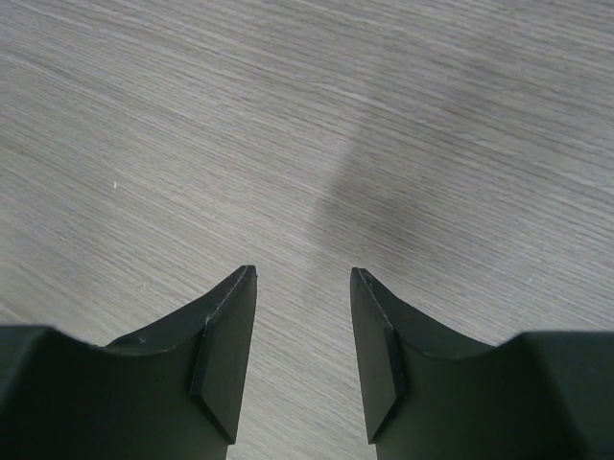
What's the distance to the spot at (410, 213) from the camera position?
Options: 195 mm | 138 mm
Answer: 195 mm
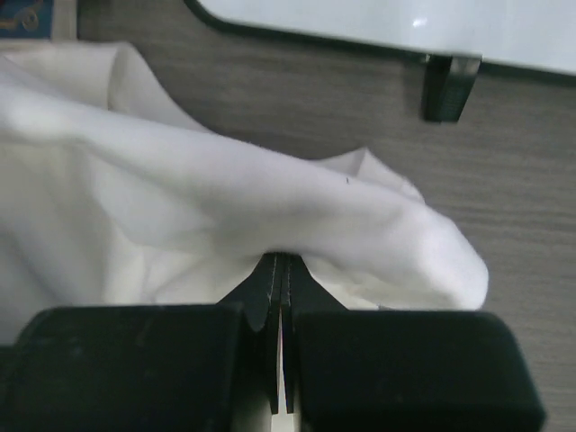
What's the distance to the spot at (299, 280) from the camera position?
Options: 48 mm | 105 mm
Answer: 105 mm
